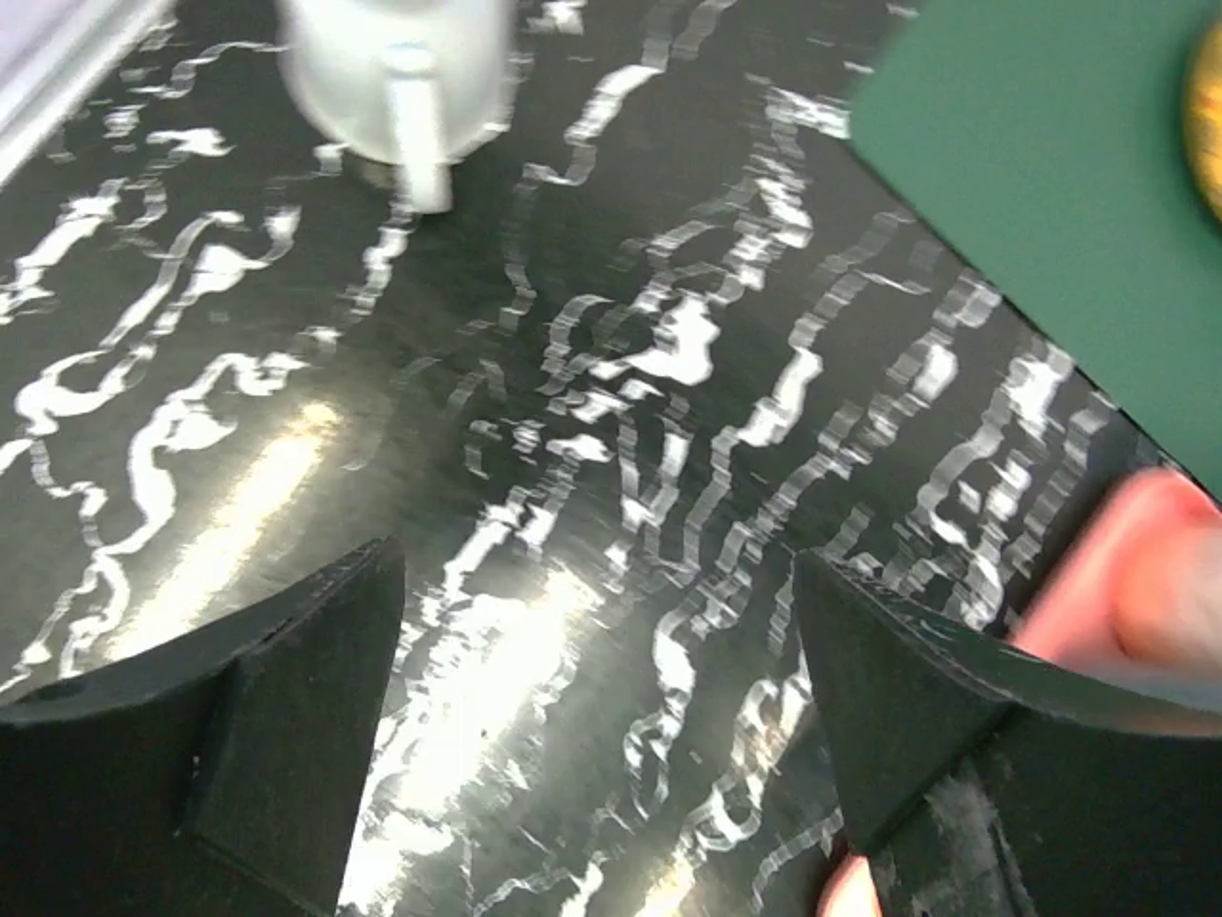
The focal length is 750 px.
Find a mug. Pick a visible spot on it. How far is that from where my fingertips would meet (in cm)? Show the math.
Where the fingertips would meet: pixel (604, 562), depth ≈ 14.9 cm
Mug: pixel (401, 81), depth ≈ 23.2 cm
Forward = object depth − fingertip depth = 23.2 − 14.9 = 8.3 cm
Right of the fingertips ≈ -6.5 cm
Down from the fingertips ≈ -14.0 cm
Total distance = √(forward² + right² + down²) = √(8.3² + (-6.5)² + (-14.0)²) = 17.5 cm
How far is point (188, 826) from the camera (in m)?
0.072
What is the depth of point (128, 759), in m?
0.063
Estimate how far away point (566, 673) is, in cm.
31.5
